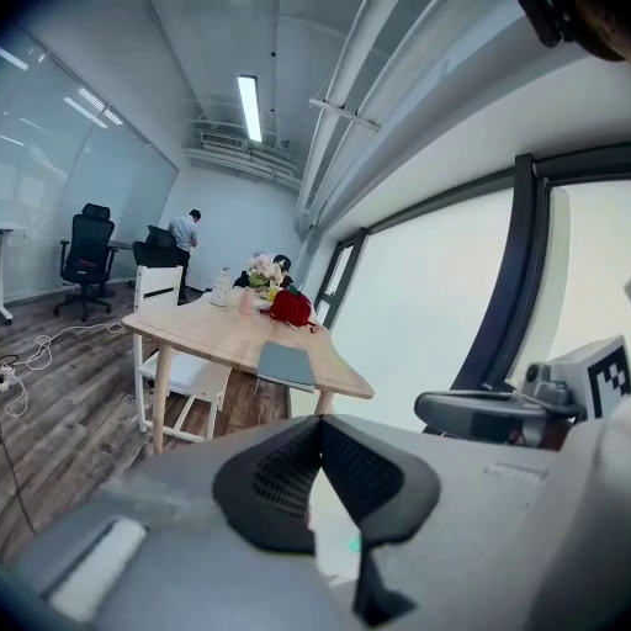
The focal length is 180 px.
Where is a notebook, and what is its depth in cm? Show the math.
Position in the image: (286, 364)
Edges: (259, 359), (312, 372)
Size in the image = sqrt((312 - 259)^2 + (372 - 359)^2) = 55 px
True size: about 14.8 cm
Depth = focal length * true size / size in the image = 180 * 14.8 / 55 = 48.4 cm
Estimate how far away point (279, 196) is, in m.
3.439
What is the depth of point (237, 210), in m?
3.354
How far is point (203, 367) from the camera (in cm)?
83.4
